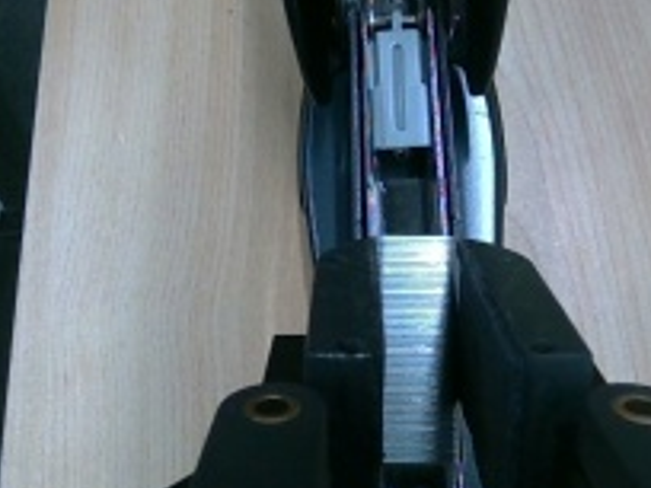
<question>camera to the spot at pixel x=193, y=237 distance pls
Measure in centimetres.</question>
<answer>19.2 cm</answer>
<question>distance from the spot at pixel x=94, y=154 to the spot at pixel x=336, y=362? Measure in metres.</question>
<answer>0.151 m</answer>
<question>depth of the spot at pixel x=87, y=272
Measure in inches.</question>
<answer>7.6 in</answer>
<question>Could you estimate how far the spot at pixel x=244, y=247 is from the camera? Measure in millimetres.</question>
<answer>189 mm</answer>
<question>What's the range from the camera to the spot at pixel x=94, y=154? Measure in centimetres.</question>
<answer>20.3 cm</answer>
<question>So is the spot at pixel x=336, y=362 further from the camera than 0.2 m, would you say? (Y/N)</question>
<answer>N</answer>
